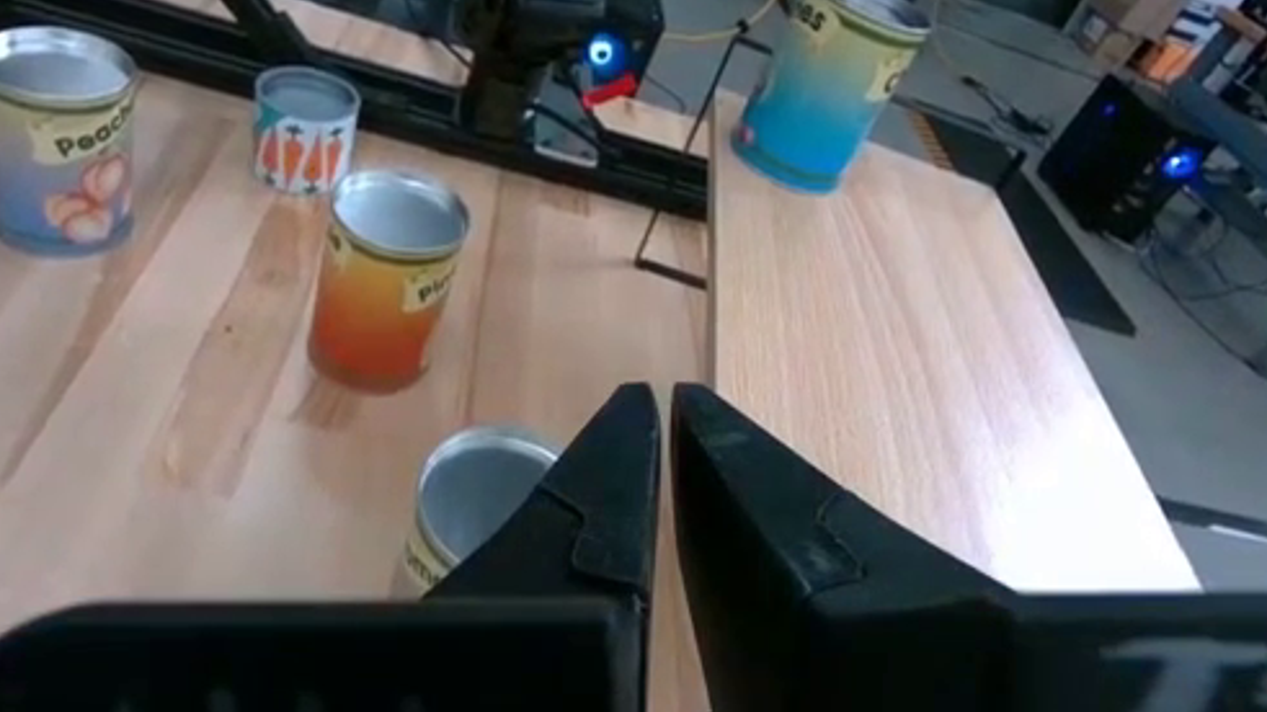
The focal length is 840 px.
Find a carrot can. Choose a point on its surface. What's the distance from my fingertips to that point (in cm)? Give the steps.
Where the fingertips would meet: at (678, 435), depth ≈ 10.9 cm
Carrot can: at (401, 223), depth ≈ 39.9 cm
Ahead = object depth - fingertip depth = 39.9 - 10.9 = 29.0 cm
Right of the fingertips ≈ -10.3 cm
Down from the fingertips ≈ -5.1 cm
Total distance = √(ahead² + right² + down²) = √(29.0² + (-10.3)² + (-5.1)²) = 31.2 cm
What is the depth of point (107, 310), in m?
0.425
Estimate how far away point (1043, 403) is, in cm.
37.0
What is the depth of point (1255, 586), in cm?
192.5
